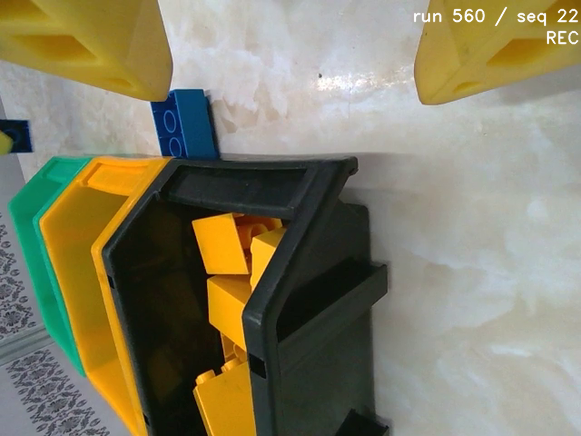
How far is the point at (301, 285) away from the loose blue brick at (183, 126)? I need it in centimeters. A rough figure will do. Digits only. 13
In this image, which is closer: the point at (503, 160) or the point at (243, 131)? point at (503, 160)
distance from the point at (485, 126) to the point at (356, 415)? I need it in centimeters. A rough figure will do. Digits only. 15
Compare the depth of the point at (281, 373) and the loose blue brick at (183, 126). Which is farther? loose blue brick at (183, 126)
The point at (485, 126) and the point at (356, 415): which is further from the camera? point at (356, 415)
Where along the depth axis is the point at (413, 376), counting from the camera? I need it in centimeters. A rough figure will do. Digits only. 17
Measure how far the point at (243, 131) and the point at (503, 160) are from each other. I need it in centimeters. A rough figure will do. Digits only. 13
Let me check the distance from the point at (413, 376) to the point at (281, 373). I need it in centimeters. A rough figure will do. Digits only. 9
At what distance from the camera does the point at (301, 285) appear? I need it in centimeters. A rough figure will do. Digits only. 12
